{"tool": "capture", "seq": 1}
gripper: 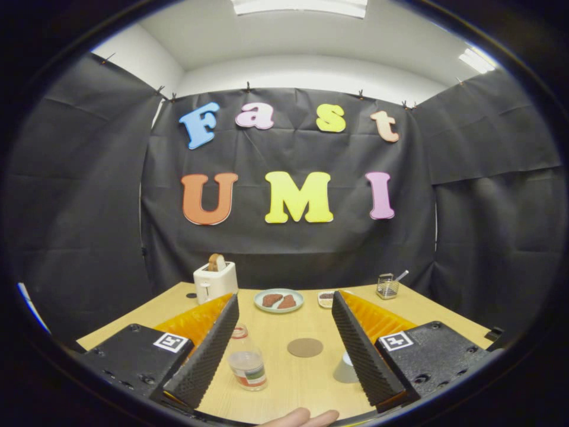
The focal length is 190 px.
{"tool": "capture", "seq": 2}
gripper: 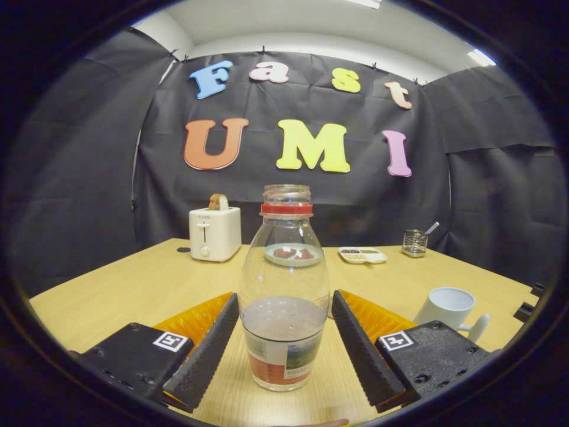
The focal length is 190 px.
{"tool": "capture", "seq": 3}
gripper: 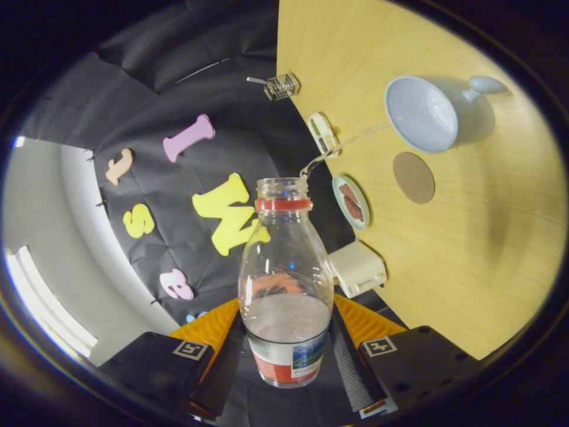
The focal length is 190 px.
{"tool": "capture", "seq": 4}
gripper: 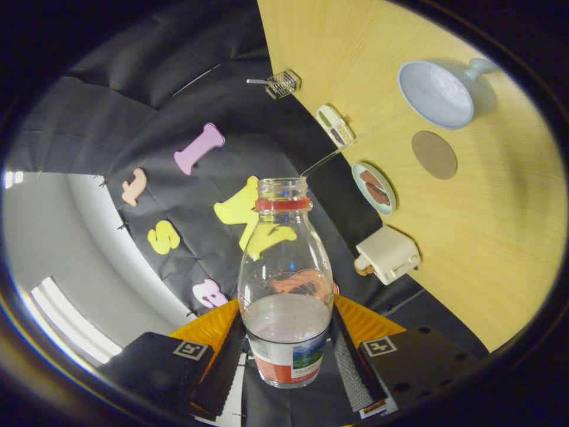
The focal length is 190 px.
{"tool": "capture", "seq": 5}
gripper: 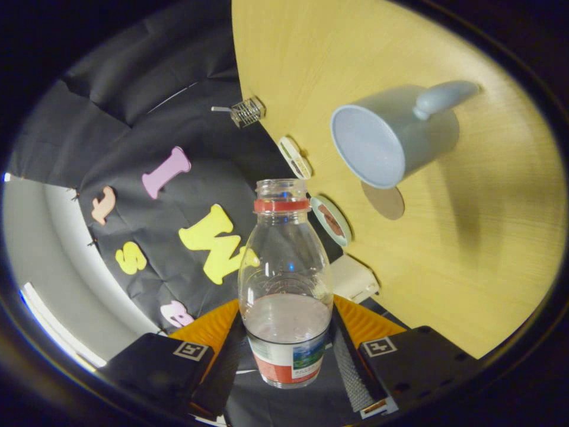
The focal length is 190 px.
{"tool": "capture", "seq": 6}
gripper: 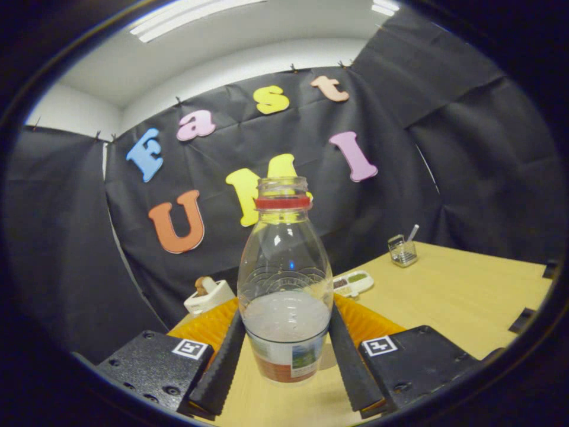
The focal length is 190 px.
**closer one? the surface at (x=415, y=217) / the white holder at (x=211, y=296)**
The white holder at (x=211, y=296)

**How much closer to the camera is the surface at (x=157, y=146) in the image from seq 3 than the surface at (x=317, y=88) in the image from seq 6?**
16.5 cm

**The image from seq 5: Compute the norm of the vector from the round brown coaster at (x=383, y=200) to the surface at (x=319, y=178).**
About 25.6 cm

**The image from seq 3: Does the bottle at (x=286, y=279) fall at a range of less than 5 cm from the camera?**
No

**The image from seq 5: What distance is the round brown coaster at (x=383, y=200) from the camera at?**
About 26.6 cm

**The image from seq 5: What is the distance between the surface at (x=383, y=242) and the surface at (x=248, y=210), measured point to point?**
About 57.9 cm

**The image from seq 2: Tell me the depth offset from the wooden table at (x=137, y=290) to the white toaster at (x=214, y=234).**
About 22.6 cm

